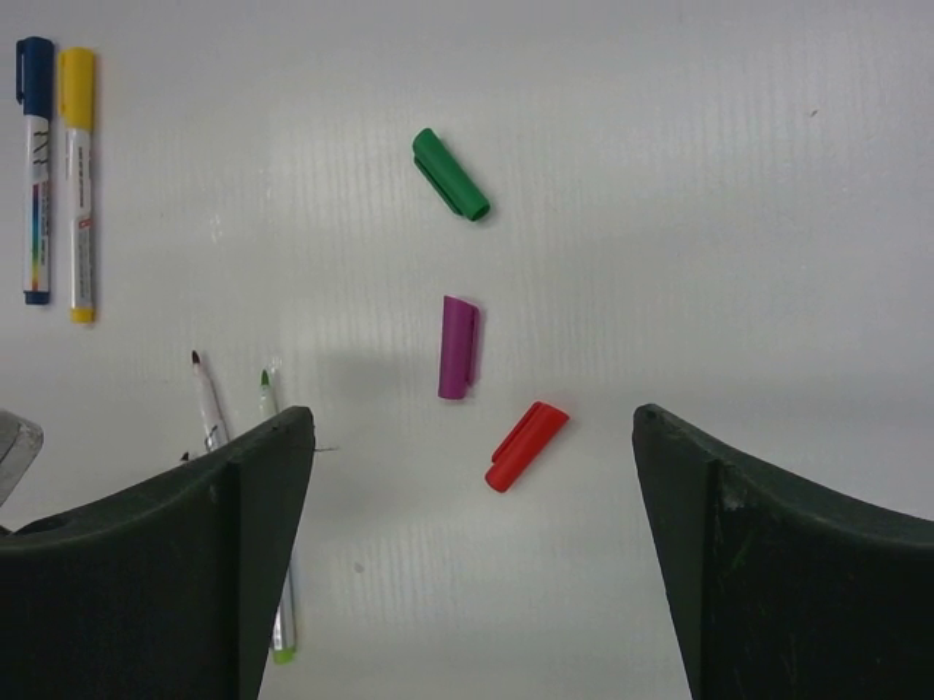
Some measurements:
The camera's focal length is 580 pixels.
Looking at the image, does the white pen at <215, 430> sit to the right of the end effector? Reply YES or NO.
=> NO
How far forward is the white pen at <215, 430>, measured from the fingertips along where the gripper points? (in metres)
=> 0.061 metres along the approach axis.
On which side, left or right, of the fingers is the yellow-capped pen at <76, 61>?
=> Left, as far as I can tell.
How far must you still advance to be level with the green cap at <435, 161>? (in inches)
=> Looks like 4.9 inches.
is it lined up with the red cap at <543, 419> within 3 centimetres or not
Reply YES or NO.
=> NO
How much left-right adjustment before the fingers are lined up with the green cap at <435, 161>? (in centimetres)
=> My estimate is 1.5 centimetres to the left.
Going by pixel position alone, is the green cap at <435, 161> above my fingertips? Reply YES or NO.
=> YES.
